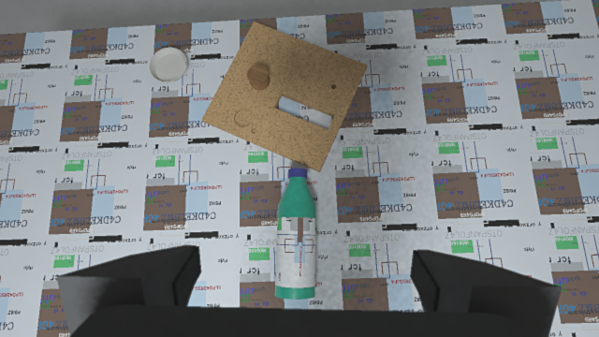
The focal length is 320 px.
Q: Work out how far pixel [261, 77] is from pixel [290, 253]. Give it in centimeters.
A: 28.2 cm
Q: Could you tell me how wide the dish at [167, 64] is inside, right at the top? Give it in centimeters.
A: 6.4 cm
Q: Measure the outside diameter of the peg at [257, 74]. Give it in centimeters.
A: 3.4 cm
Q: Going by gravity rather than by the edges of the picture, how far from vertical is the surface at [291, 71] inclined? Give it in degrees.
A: 90 deg
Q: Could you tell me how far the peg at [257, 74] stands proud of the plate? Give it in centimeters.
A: 2.4 cm
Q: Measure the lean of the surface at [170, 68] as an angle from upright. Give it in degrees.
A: 90 deg
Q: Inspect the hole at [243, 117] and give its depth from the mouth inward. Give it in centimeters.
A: 0.6 cm
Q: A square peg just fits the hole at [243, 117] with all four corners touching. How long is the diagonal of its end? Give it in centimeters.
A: 3.3 cm
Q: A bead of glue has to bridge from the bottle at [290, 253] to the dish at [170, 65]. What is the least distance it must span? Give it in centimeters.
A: 25.4 cm
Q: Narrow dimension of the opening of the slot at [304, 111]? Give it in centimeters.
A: 2.9 cm
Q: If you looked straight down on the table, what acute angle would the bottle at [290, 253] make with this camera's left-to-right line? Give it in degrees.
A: 89 deg
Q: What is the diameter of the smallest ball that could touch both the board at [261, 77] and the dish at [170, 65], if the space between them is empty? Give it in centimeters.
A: 6.8 cm
